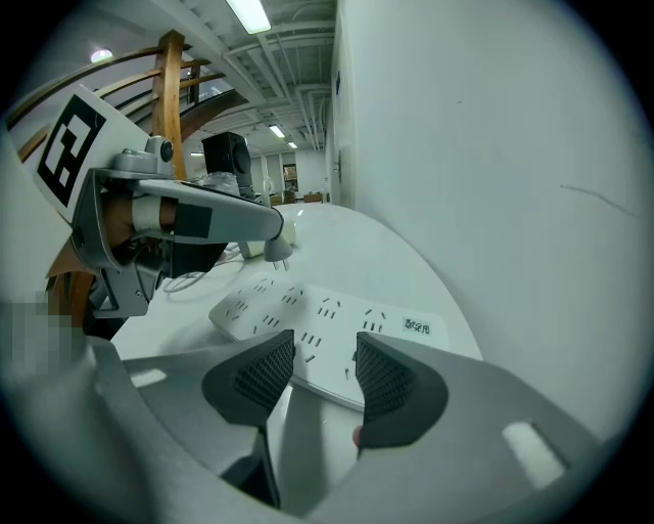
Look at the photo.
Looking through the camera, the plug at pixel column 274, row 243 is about thirteen centimetres away.
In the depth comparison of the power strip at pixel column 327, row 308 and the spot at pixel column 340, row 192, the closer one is the power strip at pixel column 327, row 308.
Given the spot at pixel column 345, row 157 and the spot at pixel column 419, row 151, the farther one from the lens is the spot at pixel column 345, row 157.
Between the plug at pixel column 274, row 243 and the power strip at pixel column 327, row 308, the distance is eight centimetres.
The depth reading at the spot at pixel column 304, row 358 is eleven centimetres.
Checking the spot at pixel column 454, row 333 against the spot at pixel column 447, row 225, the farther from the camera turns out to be the spot at pixel column 447, row 225.
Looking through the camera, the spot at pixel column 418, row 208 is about twenty-six centimetres away.
